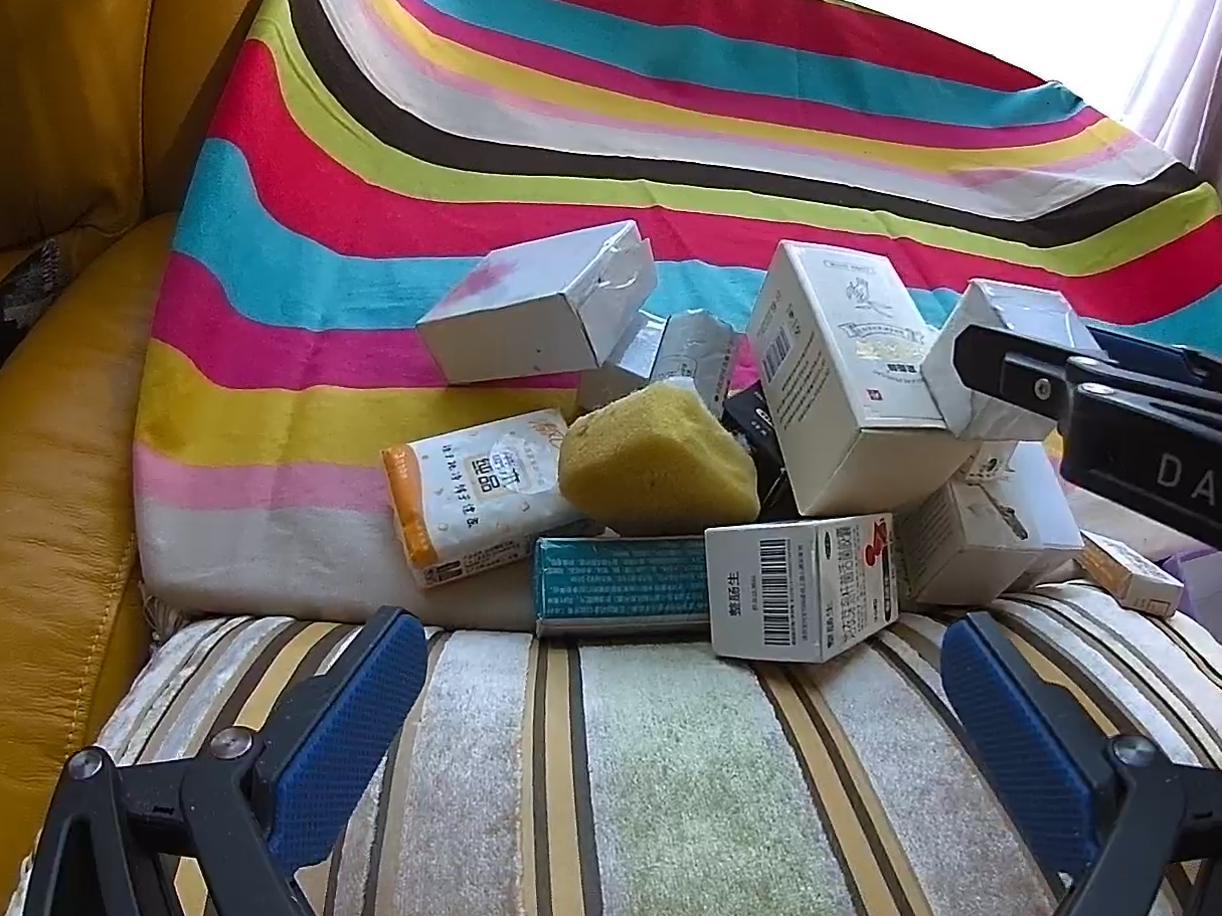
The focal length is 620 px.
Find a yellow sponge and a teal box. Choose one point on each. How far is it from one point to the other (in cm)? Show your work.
Yellow sponge: at (651, 466), depth ≈ 19.3 cm
Teal box: at (589, 583), depth ≈ 19.7 cm
Difference in the image plane ≈ 4.4 cm
Depth difference = 19.7 − 19.3 = 0.4 cm
Distance = √(difference in the image plane² + depth difference²) = √(4.4² + 0.4²) = 4.4 cm
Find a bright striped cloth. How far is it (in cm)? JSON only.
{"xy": [416, 112], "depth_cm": 39.7}
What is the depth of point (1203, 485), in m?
0.075
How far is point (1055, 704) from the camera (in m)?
0.076
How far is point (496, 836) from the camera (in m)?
0.109
